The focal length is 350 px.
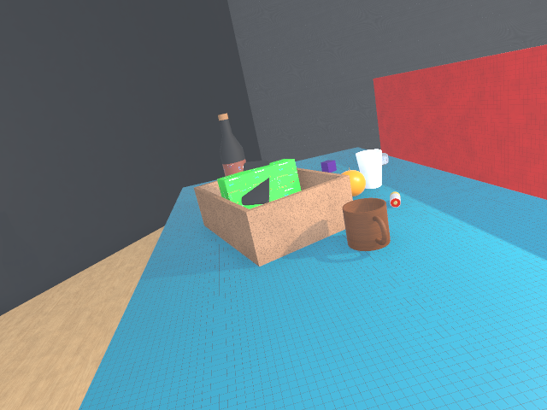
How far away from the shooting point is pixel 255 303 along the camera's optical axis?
581 mm

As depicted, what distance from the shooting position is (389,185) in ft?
3.406

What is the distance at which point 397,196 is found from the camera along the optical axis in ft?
2.847

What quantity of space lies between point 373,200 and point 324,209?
0.108 meters

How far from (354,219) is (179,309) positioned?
0.363m

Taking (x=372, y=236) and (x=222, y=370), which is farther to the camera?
(x=372, y=236)

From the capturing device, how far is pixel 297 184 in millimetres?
917

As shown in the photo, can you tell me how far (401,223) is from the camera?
0.767m

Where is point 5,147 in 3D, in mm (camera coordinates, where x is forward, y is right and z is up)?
(2313, -1795, 386)

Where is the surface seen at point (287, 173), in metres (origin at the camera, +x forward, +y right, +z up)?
(0.900, 0.037, 0.081)

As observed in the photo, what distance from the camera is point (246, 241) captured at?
72.7 centimetres

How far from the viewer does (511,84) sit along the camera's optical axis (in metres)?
0.898

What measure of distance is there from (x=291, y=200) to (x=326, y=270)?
6.43 inches

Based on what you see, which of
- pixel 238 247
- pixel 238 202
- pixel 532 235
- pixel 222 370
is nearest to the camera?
pixel 222 370

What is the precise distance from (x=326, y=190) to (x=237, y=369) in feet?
1.401

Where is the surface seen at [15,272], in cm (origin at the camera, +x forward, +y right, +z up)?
(234.9, -175.3, -45.6)

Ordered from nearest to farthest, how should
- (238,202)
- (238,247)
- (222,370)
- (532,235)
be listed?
(222,370) → (532,235) → (238,247) → (238,202)

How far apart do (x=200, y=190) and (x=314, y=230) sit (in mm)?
356

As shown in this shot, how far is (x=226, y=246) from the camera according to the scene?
2.776 ft

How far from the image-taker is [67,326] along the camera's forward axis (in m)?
1.963

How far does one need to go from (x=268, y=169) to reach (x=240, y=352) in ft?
1.627

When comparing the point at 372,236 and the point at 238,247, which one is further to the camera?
the point at 238,247

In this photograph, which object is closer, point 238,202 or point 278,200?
point 278,200
